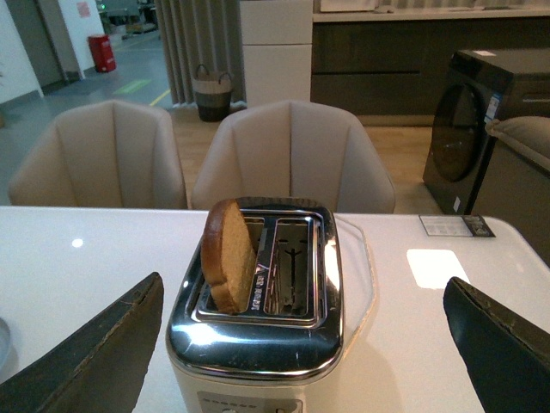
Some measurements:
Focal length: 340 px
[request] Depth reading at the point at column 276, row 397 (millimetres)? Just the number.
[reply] 267
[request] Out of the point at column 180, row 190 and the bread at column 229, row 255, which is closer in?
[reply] bread at column 229, row 255
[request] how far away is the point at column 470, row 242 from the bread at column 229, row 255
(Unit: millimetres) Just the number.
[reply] 556
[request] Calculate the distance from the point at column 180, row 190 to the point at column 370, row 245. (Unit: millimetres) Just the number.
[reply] 498
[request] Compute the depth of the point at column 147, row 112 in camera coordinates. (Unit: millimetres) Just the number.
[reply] 910
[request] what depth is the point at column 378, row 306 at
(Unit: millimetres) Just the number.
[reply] 537
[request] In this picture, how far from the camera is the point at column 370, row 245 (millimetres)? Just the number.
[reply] 665
